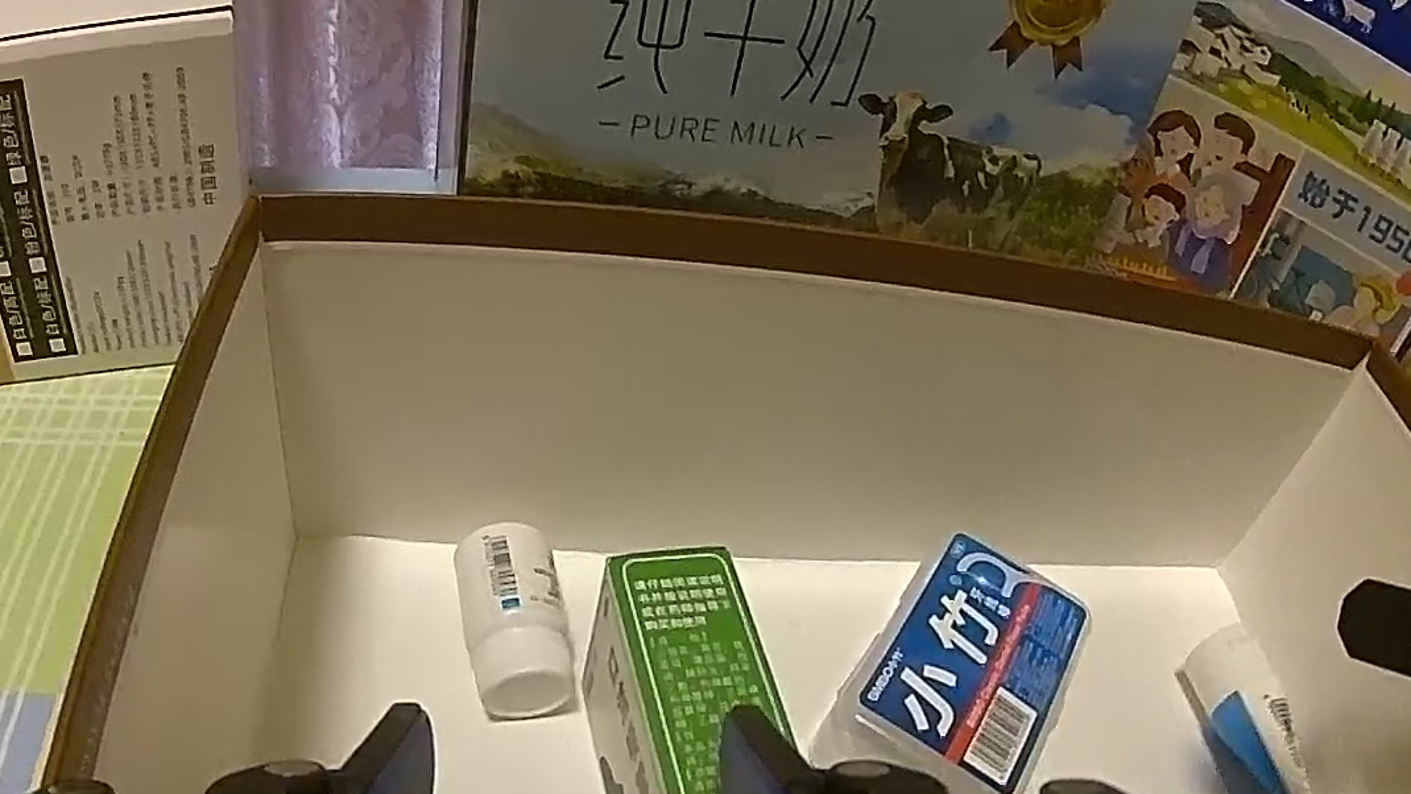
Does the width of the small white bottle at pixel (513, 616) exceed 43 millimeters?
no
Find the depth of the green carton.
about 209 millimeters
wondering how long the small white bottle at pixel (513, 616) is
about 52 millimeters
Distance of the small white bottle at pixel (513, 616) from the lens?
about 248 millimeters
